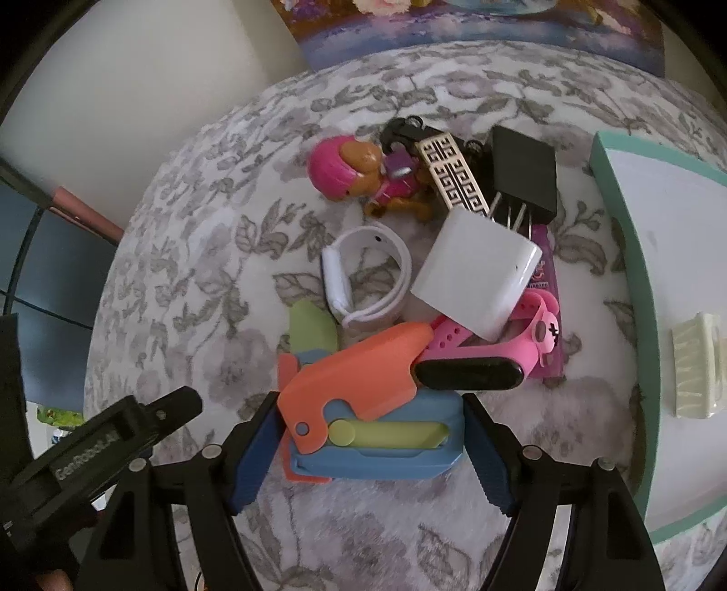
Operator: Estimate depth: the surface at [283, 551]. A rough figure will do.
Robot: The distance from the camera to the surface at [283, 551] is 13 cm.
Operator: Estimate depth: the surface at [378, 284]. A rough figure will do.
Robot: The distance from the camera to the surface at [378, 284] is 16 cm.
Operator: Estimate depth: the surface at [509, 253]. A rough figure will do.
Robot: The distance from the camera to the surface at [509, 253] is 9 cm.
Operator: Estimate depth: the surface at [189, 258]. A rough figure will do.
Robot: The distance from the camera to the surface at [189, 258] is 25 cm.
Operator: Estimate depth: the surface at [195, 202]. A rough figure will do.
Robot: The distance from the camera to the surface at [195, 202] is 29 cm.
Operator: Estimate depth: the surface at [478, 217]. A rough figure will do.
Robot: The distance from the camera to the surface at [478, 217] is 9 cm.
